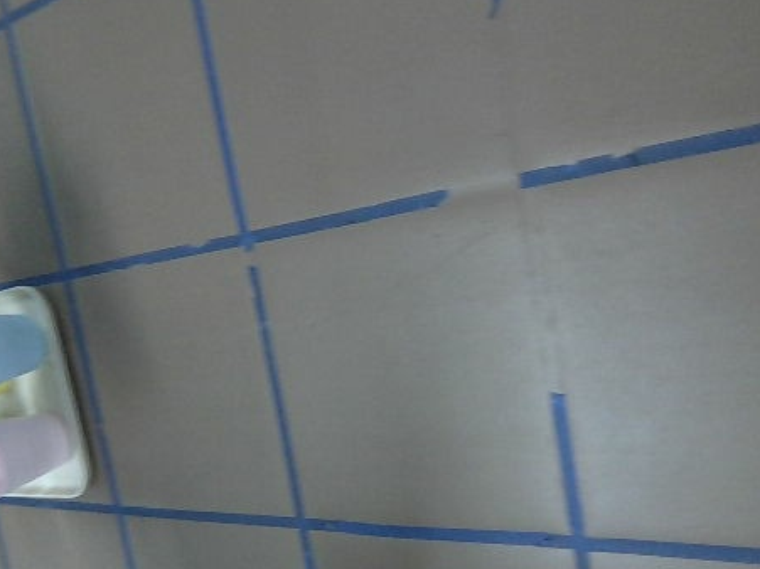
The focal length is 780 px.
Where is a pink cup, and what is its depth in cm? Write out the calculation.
Location: (9, 453)
Edge pixels: (8, 420), (19, 487)
Size in pixels = sqrt((19 - 8)^2 + (487 - 420)^2) = 68 px
Real size: about 6.6 cm
Depth = focal length * real size / size in pixels = 780 * 6.6 / 68 = 75.7 cm
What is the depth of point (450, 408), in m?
0.553
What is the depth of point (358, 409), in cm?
59.9
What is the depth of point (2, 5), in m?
0.728
